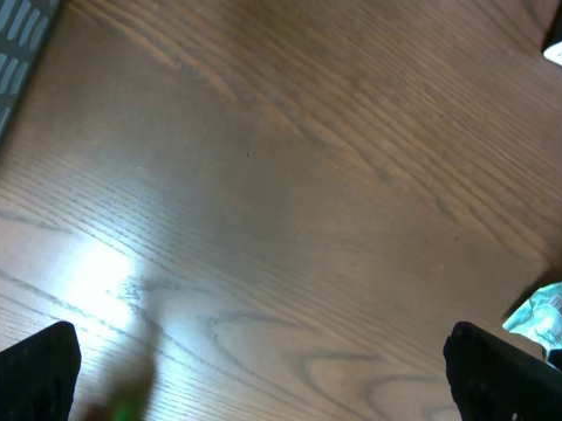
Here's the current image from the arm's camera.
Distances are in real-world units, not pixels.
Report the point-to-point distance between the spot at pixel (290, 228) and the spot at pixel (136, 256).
Approximately 15.7 cm
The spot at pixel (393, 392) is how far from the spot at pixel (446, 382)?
Approximately 7.2 cm
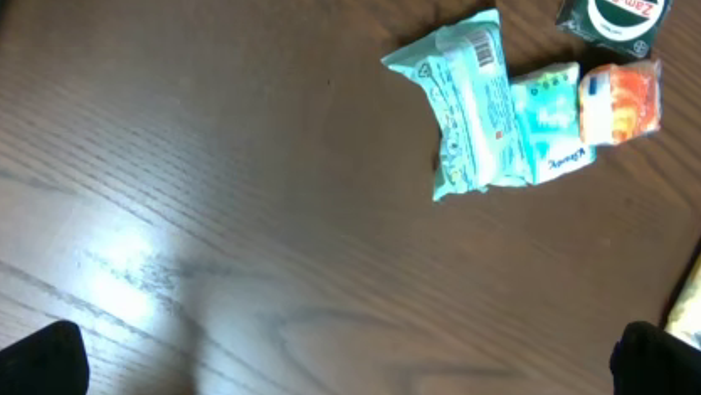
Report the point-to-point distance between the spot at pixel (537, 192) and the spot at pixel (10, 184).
Approximately 36.6 cm
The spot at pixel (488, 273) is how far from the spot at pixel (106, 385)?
Approximately 29.2 cm
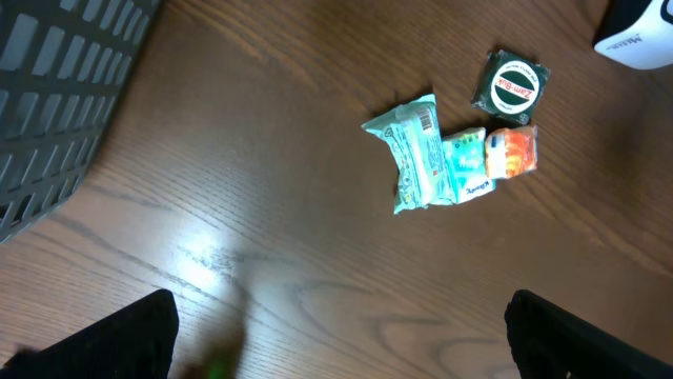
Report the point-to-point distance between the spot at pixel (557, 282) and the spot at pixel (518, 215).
Approximately 12.4 cm
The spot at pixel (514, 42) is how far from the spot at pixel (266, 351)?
Approximately 45.9 cm
